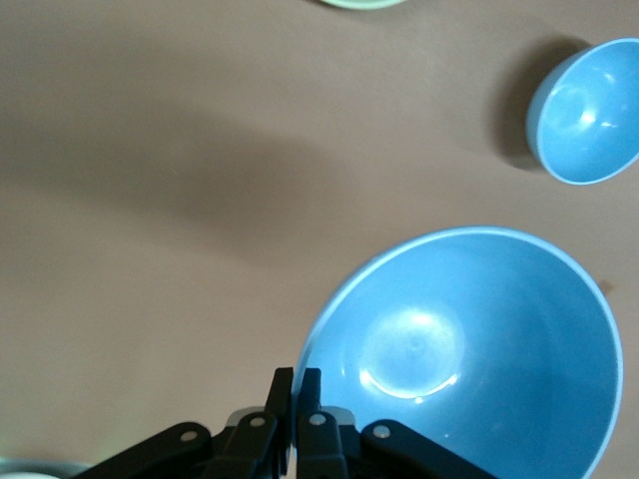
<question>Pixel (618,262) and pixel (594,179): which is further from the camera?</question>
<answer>pixel (618,262)</answer>
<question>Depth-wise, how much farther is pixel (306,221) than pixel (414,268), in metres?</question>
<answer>0.260</answer>
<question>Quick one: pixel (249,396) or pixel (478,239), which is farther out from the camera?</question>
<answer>pixel (249,396)</answer>
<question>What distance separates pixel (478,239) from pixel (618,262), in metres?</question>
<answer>0.512</answer>
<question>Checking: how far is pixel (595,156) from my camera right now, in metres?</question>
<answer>0.411</answer>
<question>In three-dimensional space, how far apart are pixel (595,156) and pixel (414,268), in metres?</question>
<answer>0.364</answer>
